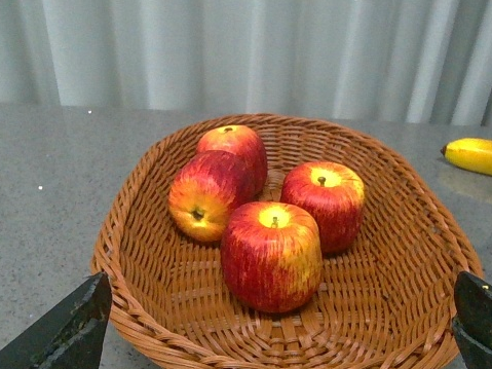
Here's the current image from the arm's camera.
- Give the distance from the end effector fingertips to the red-and-yellow apple near (213, 184).
- 210 millimeters.
- To line the hand up with the apple basket near (373, 333), how far left or right, and how far up or down?
- Right: 77 millimeters, then down: 139 millimeters.
- Depth estimate for the apple basket near (373, 333), please.
- 261 millimeters.
